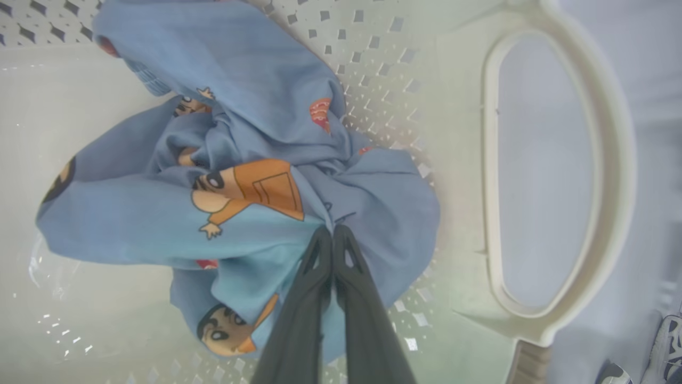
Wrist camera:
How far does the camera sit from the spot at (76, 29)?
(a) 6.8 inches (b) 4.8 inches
(b)
